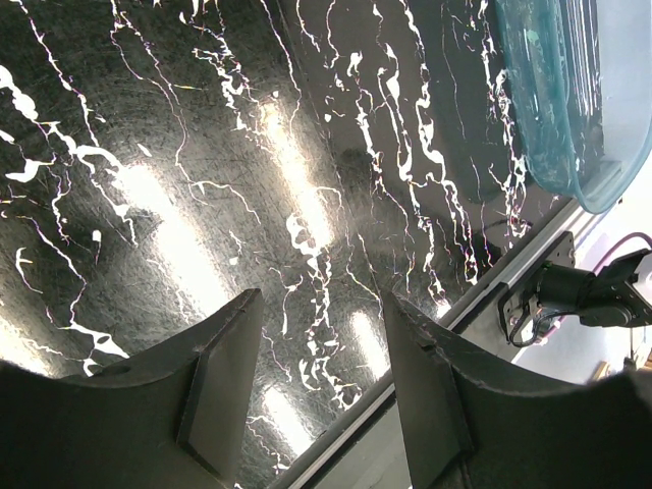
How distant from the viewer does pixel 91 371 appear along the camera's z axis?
246 mm

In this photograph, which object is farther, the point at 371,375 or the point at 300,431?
the point at 371,375

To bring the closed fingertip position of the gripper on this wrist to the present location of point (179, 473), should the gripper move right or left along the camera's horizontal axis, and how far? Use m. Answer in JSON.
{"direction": "left", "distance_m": 0.025}

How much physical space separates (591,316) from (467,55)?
358 millimetres

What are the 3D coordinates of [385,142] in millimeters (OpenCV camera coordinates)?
(53, -97, 362)

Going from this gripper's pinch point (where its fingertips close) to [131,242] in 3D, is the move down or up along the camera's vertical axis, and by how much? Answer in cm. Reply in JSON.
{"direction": "up", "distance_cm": 2.3}

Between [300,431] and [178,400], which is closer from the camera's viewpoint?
[178,400]

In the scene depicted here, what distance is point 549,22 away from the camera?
48.3 cm

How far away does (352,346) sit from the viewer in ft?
1.242

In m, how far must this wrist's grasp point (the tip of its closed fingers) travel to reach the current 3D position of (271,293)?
0.172

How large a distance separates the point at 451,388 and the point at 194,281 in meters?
0.234

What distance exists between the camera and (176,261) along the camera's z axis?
10.53 inches

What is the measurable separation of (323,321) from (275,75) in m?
0.203

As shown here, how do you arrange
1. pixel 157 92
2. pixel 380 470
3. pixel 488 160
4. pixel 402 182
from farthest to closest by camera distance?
pixel 488 160, pixel 380 470, pixel 402 182, pixel 157 92

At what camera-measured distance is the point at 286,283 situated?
1.058ft

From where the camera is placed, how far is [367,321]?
38.4cm

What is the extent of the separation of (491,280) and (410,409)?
1.464 feet

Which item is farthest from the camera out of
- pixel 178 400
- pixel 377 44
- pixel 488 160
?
pixel 488 160

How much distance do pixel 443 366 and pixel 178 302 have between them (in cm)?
23.1

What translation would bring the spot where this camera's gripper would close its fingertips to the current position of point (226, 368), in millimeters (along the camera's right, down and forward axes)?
(-23, 10, -51)

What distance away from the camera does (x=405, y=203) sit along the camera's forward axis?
15.35 inches

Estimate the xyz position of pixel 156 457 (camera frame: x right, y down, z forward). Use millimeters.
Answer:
(-28, 34, 63)

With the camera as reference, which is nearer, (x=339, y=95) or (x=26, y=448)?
(x=26, y=448)

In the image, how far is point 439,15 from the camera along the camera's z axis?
1.234 feet

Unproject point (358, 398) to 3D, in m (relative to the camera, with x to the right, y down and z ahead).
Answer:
(0.030, 0.150, 0.394)

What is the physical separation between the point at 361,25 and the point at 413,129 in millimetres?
104

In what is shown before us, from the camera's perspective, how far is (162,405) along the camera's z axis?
0.060 meters
